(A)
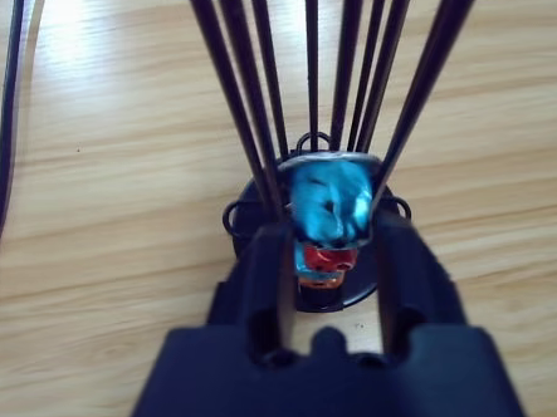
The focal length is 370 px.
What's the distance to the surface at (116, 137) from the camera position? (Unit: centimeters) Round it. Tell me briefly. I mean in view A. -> I'd estimate 28 centimeters.
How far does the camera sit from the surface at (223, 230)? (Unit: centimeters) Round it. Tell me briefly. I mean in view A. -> Close to 25 centimeters.
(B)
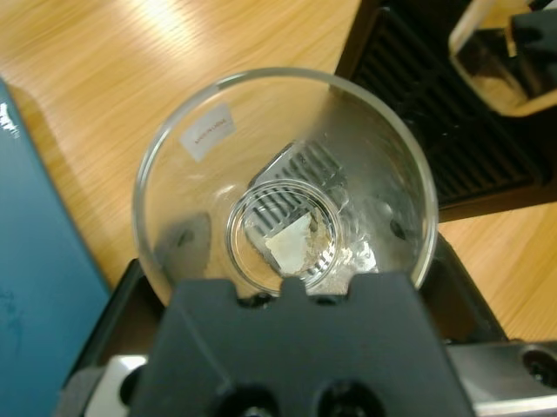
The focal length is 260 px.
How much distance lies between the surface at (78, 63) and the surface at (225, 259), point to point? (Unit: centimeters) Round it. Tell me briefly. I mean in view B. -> About 17 centimeters.
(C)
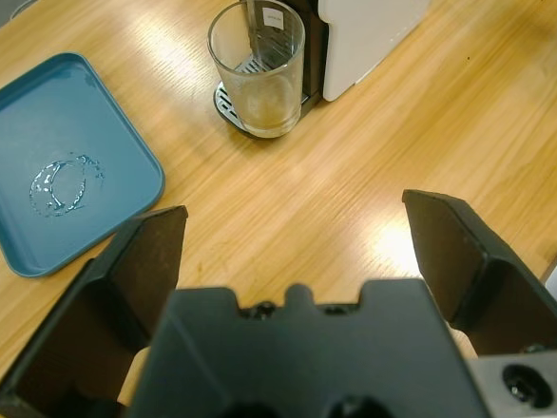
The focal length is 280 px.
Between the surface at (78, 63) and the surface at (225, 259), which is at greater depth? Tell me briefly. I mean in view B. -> I think the surface at (78, 63).
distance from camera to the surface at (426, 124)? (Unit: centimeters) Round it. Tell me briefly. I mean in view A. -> 27 centimeters.
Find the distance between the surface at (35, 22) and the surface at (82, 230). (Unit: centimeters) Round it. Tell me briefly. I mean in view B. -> roughly 16 centimeters
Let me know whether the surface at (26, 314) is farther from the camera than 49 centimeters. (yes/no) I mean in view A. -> No.
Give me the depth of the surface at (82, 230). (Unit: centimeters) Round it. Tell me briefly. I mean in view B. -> The surface at (82, 230) sits about 16 centimeters away.
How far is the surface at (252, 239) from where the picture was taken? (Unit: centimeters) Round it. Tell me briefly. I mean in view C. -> About 28 centimeters from the camera.
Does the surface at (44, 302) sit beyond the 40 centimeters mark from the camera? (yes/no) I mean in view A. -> No.
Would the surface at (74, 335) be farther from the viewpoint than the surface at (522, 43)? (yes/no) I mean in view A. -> No.
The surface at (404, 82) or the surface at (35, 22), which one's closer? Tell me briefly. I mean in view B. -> Looks like the surface at (404, 82).
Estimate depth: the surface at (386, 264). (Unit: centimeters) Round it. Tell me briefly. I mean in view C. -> Maybe 26 centimeters.
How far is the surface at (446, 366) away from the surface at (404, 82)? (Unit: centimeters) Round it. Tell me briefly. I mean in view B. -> Somewhere around 9 centimeters.
